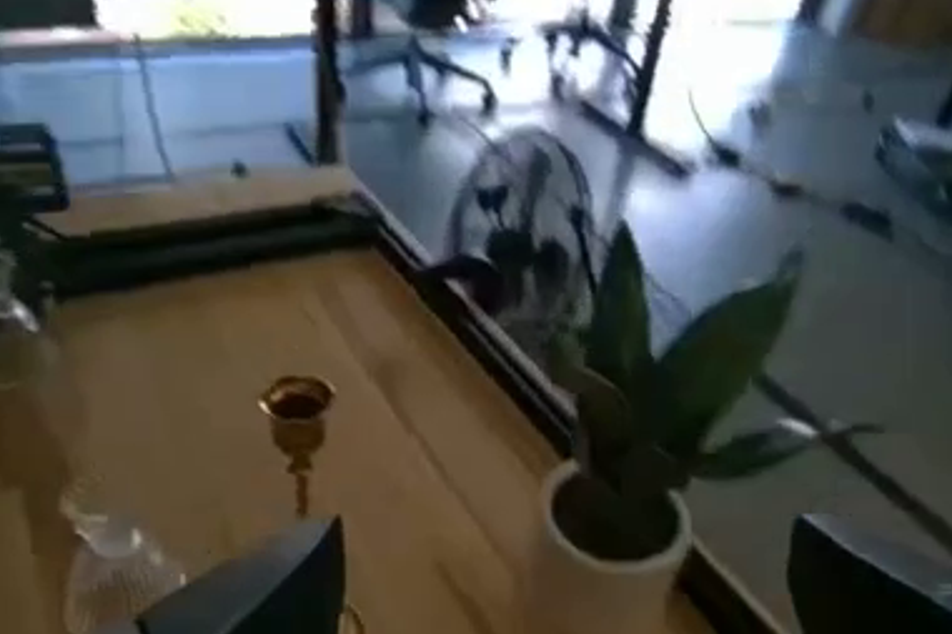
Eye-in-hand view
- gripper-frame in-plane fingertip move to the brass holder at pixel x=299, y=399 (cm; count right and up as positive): (-10.5, -7.1)
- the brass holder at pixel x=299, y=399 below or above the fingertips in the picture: above
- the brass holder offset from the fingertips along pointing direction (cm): 24.9
